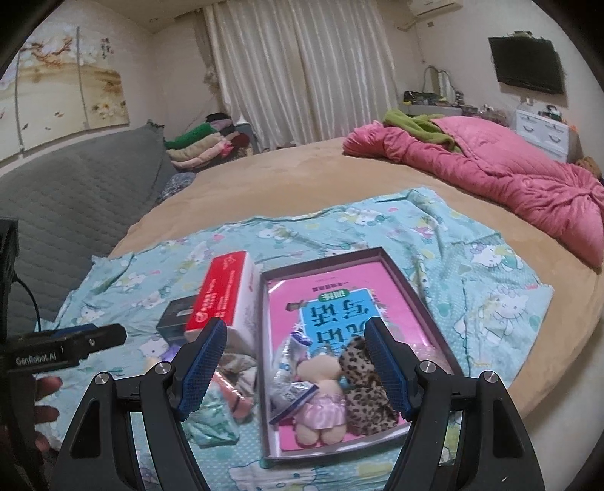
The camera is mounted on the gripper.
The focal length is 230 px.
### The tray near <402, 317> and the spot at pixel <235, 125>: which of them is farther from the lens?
the spot at pixel <235, 125>

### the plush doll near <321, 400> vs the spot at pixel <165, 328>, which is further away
the spot at pixel <165, 328>

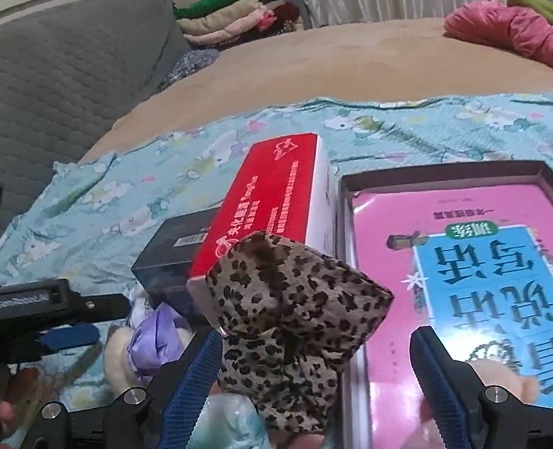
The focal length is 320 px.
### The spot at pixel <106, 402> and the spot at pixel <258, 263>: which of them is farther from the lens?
the spot at pixel <106, 402>

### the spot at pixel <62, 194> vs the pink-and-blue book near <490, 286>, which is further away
the spot at pixel <62, 194>

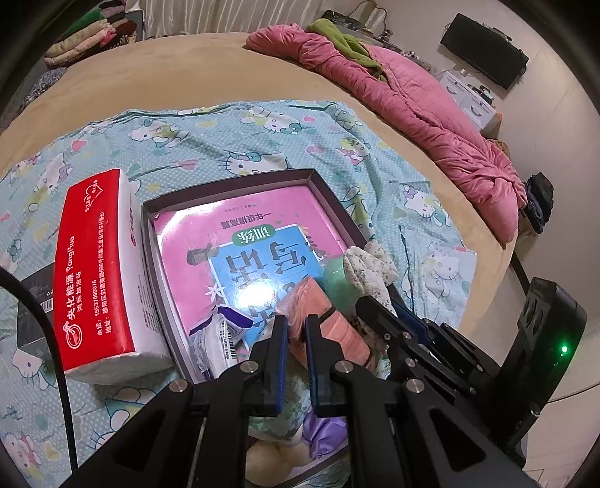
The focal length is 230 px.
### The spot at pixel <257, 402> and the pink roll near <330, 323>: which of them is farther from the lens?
the pink roll near <330, 323>

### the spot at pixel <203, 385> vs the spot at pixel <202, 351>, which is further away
the spot at pixel <202, 351>

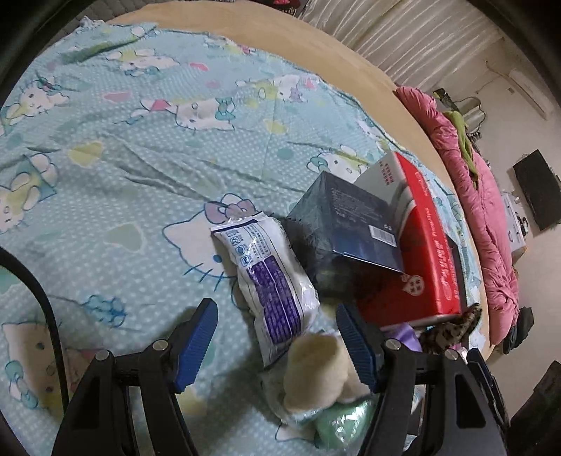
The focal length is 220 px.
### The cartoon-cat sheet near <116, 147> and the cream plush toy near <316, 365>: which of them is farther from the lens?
the cartoon-cat sheet

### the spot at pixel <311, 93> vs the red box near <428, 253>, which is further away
the spot at pixel <311, 93>

